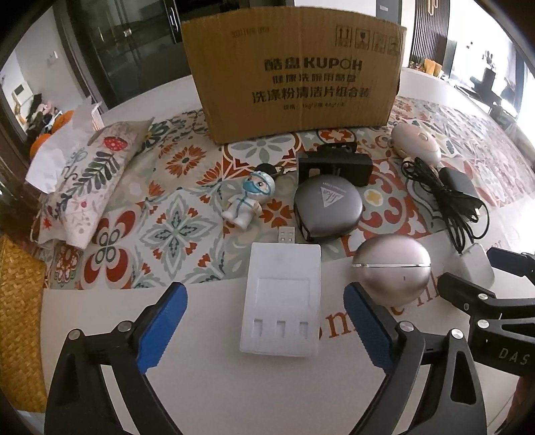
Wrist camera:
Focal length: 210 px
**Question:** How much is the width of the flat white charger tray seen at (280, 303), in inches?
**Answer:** Close to 1.9 in.

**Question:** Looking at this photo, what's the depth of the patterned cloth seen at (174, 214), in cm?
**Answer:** Its depth is about 18.6 cm.

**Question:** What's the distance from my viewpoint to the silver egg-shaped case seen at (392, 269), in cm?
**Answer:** The depth is 11.1 cm.

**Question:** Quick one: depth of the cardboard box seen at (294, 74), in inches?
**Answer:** It's about 6.2 in away.

